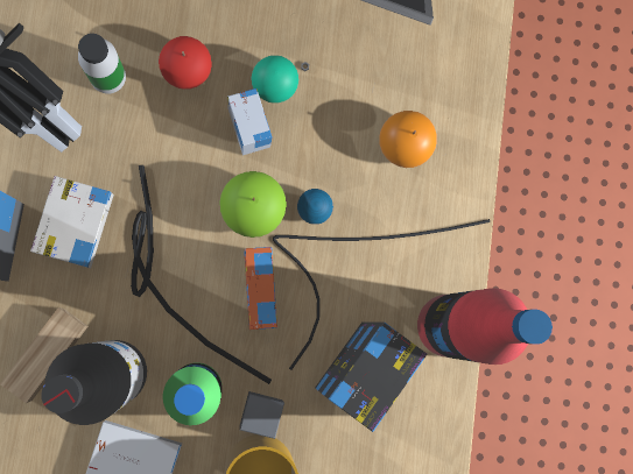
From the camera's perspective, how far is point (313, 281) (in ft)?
3.30

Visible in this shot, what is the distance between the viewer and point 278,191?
956 mm

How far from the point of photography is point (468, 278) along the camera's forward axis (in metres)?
1.03

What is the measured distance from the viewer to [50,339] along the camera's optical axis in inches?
37.24

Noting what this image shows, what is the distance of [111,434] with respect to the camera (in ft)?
3.11

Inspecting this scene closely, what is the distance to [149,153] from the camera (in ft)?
3.30

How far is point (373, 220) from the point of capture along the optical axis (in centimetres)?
102.3

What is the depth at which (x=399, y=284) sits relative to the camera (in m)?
1.02

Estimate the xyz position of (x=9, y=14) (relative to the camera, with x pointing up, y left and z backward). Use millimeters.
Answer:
(269, 370, -1007)

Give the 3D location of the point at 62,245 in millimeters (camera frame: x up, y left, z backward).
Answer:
(-9, 292, -960)

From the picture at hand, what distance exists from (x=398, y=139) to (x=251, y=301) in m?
0.26

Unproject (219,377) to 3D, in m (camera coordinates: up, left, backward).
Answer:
(-0.164, 0.113, -0.975)

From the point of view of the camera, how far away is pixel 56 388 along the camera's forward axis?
678mm
